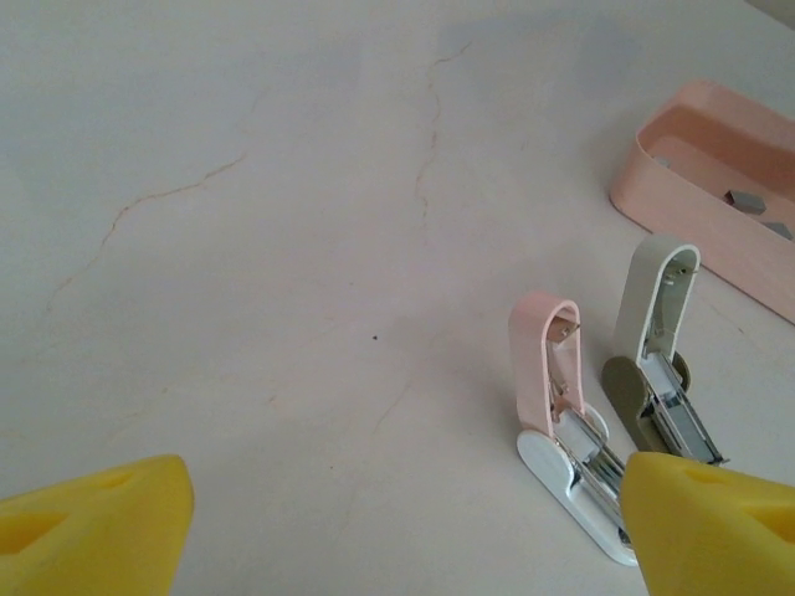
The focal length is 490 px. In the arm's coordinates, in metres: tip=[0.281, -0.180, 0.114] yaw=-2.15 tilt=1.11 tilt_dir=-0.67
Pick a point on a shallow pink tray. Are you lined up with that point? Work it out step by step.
Shallow pink tray: at (722, 142)
Spot straight below the gripper: (356, 565)
Offset right in the picture: about 0.249 m
Offset up in the picture: about 0.272 m
Picture right, in the arm's axes = (cos(yaw), sin(yaw)) = (cos(-2.15), sin(-2.15)) = (-0.547, -0.837)
Picture up, in the arm's axes = (-sin(yaw), cos(yaw)) = (0.837, -0.547)
Move = offset right * picture right + offset up * picture up = 0.249 * (-0.547, -0.837) + 0.272 * (0.837, -0.547) = (0.091, -0.357) m
Target = tip + move = (0.281, -0.180) + (0.091, -0.357) = (0.372, -0.537) m
Length of the move = sqrt(0.091^2 + (-0.357)^2) = 0.368 m
Lined up (within 0.02 m)? 0.368 >= 0.02, so no
